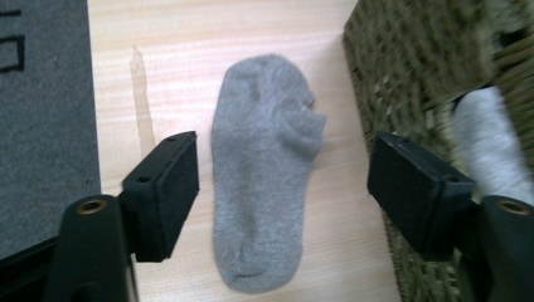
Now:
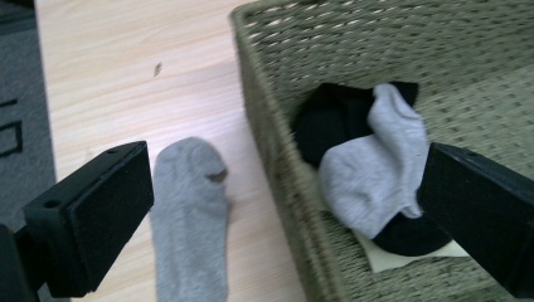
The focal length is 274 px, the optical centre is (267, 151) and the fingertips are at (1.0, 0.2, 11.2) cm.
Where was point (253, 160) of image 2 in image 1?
[347, 97]
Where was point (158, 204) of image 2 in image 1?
[228, 130]
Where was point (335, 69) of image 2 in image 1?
out of view
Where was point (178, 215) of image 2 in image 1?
[258, 147]
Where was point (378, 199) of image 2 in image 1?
out of view
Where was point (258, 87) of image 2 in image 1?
out of view
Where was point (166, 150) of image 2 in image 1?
[242, 64]
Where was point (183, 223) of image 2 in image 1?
[264, 157]
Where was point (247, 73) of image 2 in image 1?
out of view
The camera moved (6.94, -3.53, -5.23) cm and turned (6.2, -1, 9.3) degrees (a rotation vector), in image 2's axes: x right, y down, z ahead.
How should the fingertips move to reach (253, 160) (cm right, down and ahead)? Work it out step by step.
Same point in image 1: (347, 97)
Lens distortion: small
With the camera's turn undone = (347, 97) rotated by (-6.2, 1, -9.3) degrees = (343, 115)
Disparity in x = 343 − 253 = 90 px
Pixels from centre = 343 − 267 = 76 px
Depth = (focal length × move right − pixels from centre × move ahead) ÷ disparity = (274 × 6.94 − 76 × (-5.23)) ÷ 90 = (1901.56 − (-397.48)) ÷ 90 = 2299.04 ÷ 90 = 25.5 cm
Right of the camera = (x − centre x) × depth ÷ focal length = (253 − 267) × 25.5 ÷ 274 = -1.3 cm
Down from the camera = (y − centre y) × depth ÷ focal length = (160 − 151) × 25.5 ÷ 274 = 0.8 cm
Offset = (right, down, depth) − fingertips = (-1.3, 0.8, 25.5) − (1.0, 0.2, 11.2) = (-2.3, 0.6, 14.3) cm
Between the fingers? no
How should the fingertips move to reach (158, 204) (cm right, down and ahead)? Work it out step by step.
Same point in image 1: (228, 130)
Lens distortion: small
With the camera's turn undone = (228, 130) rotated by (-6.2, 1, -9.3) degrees = (232, 166)
Disparity in x = 232 − 158 = 74 px
Pixels from centre = 232 − 267 = -35 px
Depth = (focal length × move right − pixels from centre × move ahead) ÷ disparity = (274 × 6.94 − (-35) × (-5.23)) ÷ 74 = (1901.56 − 183.05) ÷ 74 = 1718.51 ÷ 74 = 23.2 cm
Right of the camera = (x − centre x) × depth ÷ focal length = (158 − 267) × 23.2 ÷ 274 = -9.2 cm
Down from the camera = (y − centre y) × depth ÷ focal length = (204 − 151) × 23.2 ÷ 274 = 4.5 cm
Offset = (right, down, depth) − fingertips = (-9.2, 4.5, 23.2) − (1.0, 0.2, 11.2) = (-10.2, 4.3, 12.0) cm
Between the fingers? no
